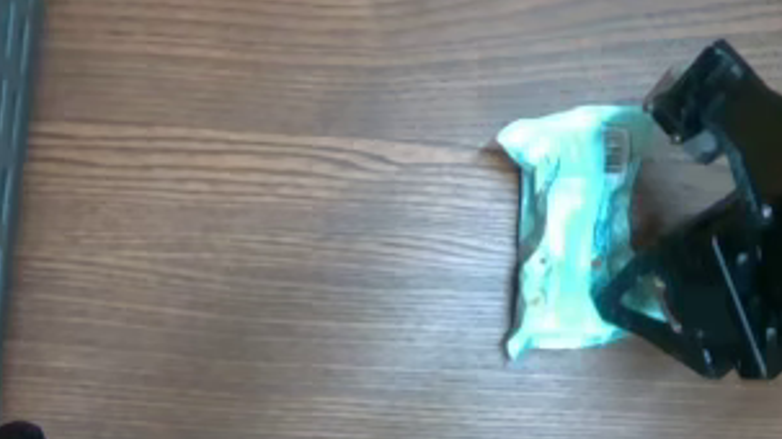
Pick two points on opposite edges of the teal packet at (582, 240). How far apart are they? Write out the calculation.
Physical span ≈ 12.3 cm
Edge pixels: (578, 109), (587, 347)
Apparent span = √((587 - 578)² + (347 - 109)²) = 238 px
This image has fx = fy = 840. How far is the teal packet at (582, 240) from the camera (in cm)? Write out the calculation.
Depth = focal length × physical span / apparent span = 840 × 12.3 / 238 = 43.4 cm
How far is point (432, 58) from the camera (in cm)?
46.5
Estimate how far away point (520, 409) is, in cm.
43.1
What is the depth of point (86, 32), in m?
0.45
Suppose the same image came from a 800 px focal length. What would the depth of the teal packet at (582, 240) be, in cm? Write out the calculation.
Depth = focal length × physical span / apparent span = 800 × 12.3 / 238 = 41.3 cm
